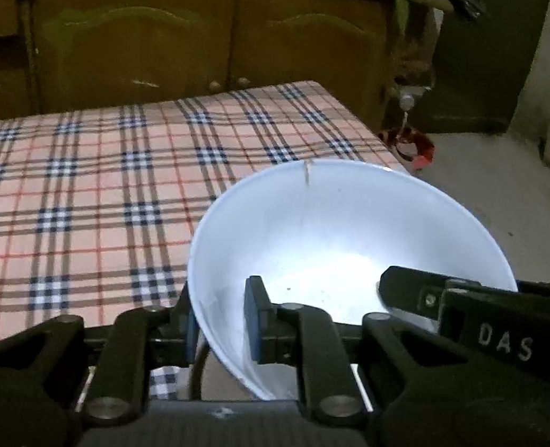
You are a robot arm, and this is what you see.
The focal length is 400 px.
Can you tell how far the desk at pixel x=26, y=203 is from the camera?
Options: 207 mm | 387 mm
=> 387 mm
what's the gap in depth from the white bowl at pixel x=333, y=240 to the wooden cabinets at pixel x=132, y=33
Options: 1722 mm | 420 mm | 850 mm | 3487 mm
=> 420 mm
As seen in the photo, which lies farther from the camera: pixel x=265, y=238 or pixel x=293, y=58?
Options: pixel x=265, y=238 | pixel x=293, y=58
=> pixel x=293, y=58
What's the depth to pixel x=494, y=158?
Options: 5827 mm | 1734 mm | 2597 mm | 3890 mm
=> 1734 mm
Roughly how much farther back than pixel x=37, y=267 is pixel x=451, y=182?
Options: 1615 mm | 1137 mm
=> 1137 mm
